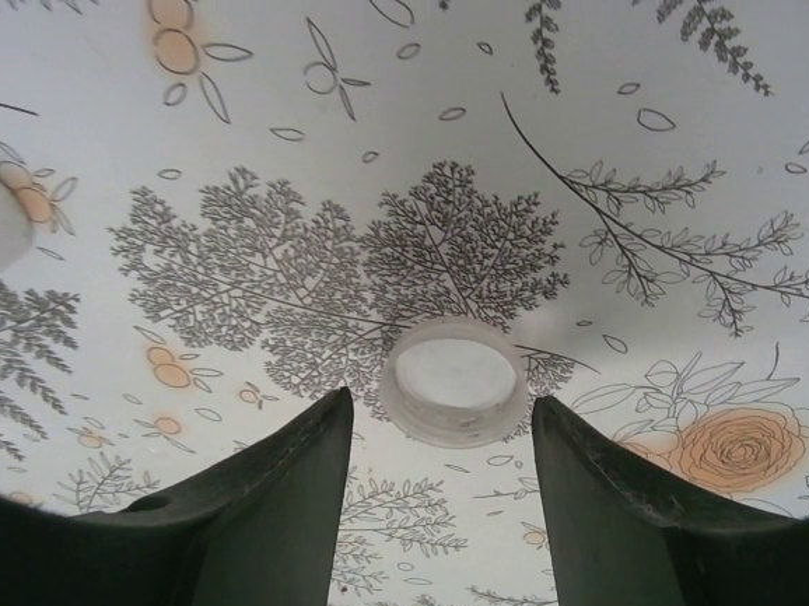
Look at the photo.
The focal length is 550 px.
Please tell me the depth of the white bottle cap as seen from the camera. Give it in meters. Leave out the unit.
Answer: 0.159
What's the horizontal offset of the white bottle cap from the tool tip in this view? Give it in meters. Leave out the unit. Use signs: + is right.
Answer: 0.003
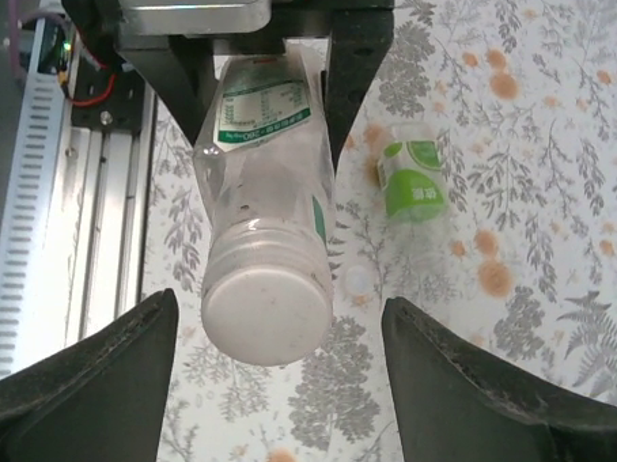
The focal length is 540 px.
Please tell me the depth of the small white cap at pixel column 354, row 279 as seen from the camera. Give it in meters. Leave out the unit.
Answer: 0.560
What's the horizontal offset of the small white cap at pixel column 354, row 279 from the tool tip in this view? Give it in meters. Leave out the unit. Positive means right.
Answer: 0.072
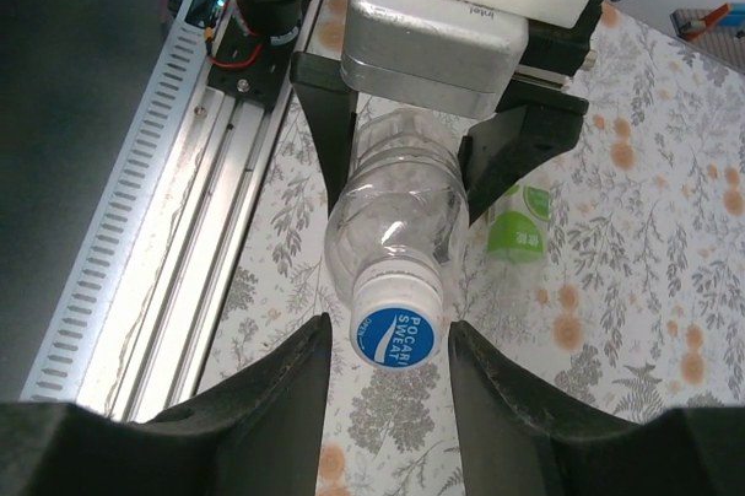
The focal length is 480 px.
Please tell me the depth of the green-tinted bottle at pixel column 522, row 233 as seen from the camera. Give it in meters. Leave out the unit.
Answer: 0.510
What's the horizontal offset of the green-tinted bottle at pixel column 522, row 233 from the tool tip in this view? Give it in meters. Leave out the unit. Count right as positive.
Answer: 0.134
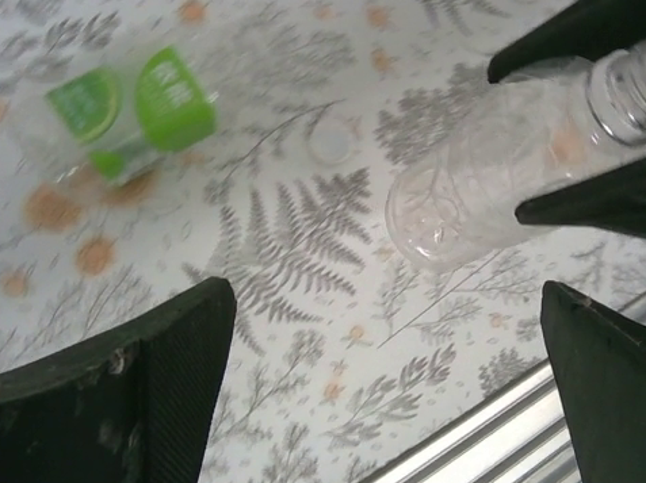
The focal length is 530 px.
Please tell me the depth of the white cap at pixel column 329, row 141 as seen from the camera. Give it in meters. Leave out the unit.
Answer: 0.378
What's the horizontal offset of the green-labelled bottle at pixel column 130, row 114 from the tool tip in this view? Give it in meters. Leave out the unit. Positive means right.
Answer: -0.140
